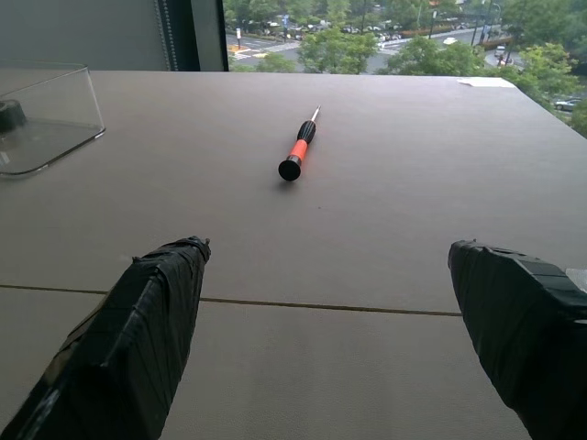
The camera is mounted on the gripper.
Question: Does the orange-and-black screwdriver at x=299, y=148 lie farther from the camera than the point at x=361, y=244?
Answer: Yes.

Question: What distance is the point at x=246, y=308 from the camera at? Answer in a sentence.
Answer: It's roughly 18.0 cm from the lens.

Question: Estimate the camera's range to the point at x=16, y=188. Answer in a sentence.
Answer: It's about 28.2 cm away.

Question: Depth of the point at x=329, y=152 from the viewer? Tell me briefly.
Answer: 31.7 cm, roughly.

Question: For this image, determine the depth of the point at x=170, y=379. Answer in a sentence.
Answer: It's about 7.4 cm away.

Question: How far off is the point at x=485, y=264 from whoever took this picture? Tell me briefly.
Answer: 8.3 cm or so.

